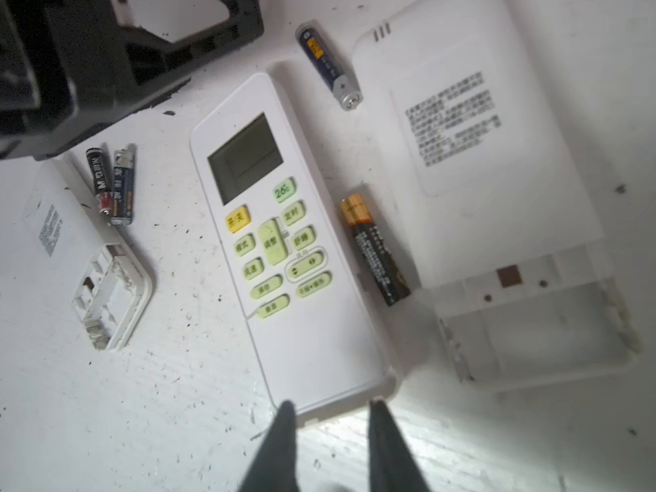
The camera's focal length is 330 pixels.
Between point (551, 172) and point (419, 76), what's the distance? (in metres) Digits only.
0.051
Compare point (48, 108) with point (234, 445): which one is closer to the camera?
point (48, 108)
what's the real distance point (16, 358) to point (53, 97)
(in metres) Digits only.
0.285
